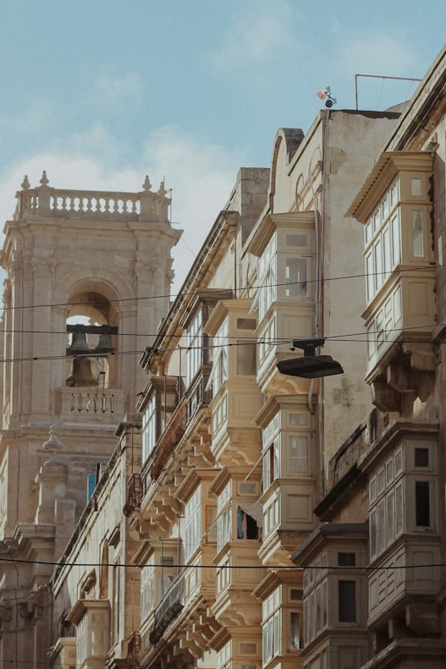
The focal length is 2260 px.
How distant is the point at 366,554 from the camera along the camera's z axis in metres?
34.2

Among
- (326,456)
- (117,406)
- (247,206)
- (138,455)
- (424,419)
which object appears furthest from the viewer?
(117,406)

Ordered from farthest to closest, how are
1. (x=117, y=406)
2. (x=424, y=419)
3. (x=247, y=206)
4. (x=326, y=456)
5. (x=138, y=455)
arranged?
(x=117, y=406) > (x=138, y=455) > (x=247, y=206) > (x=326, y=456) > (x=424, y=419)

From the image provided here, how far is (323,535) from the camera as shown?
34.4m

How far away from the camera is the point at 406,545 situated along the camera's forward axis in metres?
30.2

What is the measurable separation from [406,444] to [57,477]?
4802 cm

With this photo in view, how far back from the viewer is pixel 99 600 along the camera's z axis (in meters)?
61.2

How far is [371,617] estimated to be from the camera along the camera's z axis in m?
31.9

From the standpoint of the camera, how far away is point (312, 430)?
38817mm

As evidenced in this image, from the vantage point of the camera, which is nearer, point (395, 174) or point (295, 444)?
point (395, 174)

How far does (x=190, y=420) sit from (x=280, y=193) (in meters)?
6.23

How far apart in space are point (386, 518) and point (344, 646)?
3.20m

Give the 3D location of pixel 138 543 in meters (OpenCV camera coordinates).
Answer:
(-2.06, 5.09, 55.26)

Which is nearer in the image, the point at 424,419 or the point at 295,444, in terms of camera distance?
the point at 424,419

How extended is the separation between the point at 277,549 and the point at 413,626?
869 cm

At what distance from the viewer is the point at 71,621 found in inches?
2607

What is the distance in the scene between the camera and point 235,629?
41.7m

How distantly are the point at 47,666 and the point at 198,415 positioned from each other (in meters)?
31.0

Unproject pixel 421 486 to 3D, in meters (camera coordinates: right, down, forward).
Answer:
(2.67, 2.05, 30.46)

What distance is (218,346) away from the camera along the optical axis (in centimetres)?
4415

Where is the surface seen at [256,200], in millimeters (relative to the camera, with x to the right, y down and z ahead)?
(715, -2827, 47641)

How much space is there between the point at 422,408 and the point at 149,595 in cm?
2224

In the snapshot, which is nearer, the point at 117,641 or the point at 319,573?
the point at 319,573
